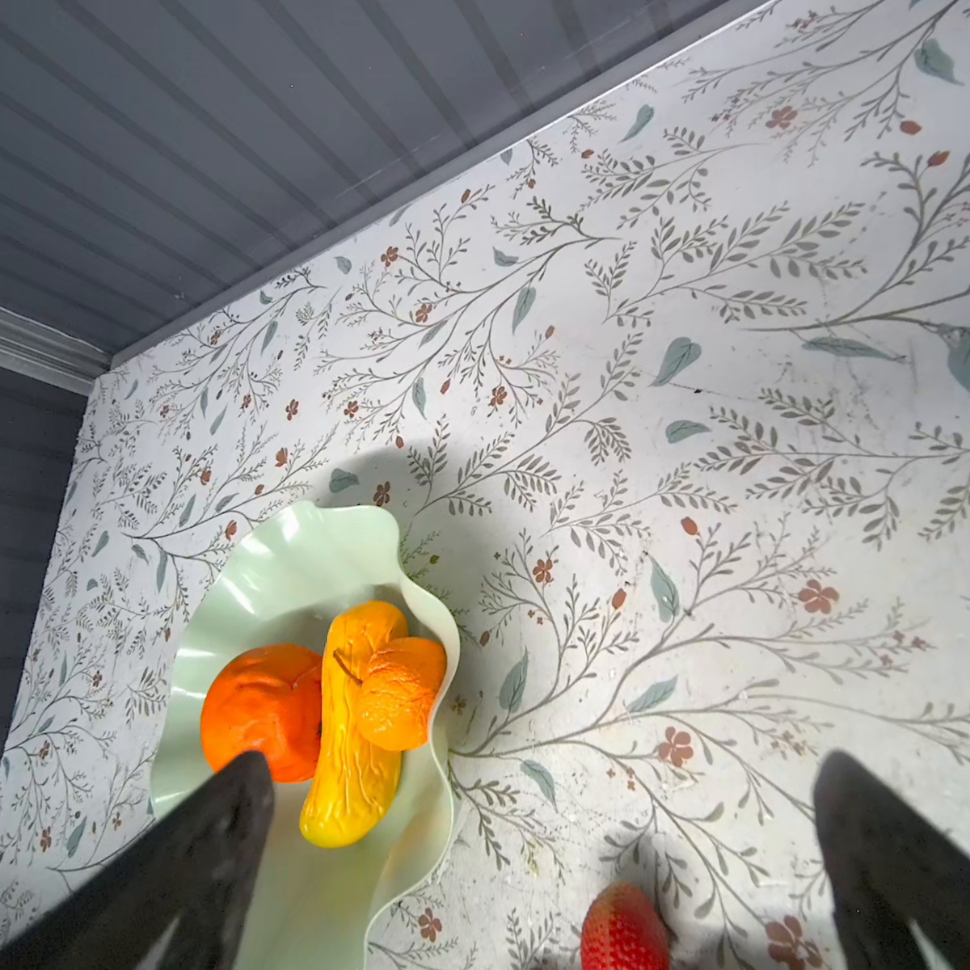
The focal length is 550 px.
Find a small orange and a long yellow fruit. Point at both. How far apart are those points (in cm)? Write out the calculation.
Small orange: pixel (263, 698), depth ≈ 29.8 cm
Long yellow fruit: pixel (349, 799), depth ≈ 28.3 cm
Gap in the image plane ≈ 6.8 cm
Depth gap = 29.8 - 28.3 = 1.5 cm
Distance = √(gap in the image plane² + depth gap²) = √(6.8² + 1.5²) = 7.0 cm
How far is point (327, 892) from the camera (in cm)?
28.7
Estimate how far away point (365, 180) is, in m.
0.495
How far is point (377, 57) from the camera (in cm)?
39.8
